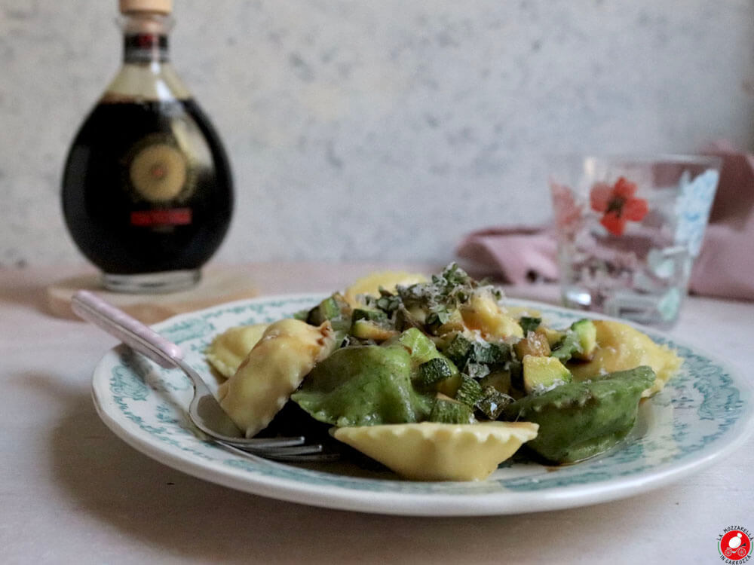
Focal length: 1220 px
the silver fork at (202,394) z distance from camera = 45.8 cm
sensor-to-point (547,267) distance = 76.5 cm
depth to the yellow pasta ravioli at (439,447) = 39.0 cm
measured depth of the wooden cutting board at (157,302) = 63.5 cm
point (53,455)–the drinking glass at (631,230) distance = 34.0 cm
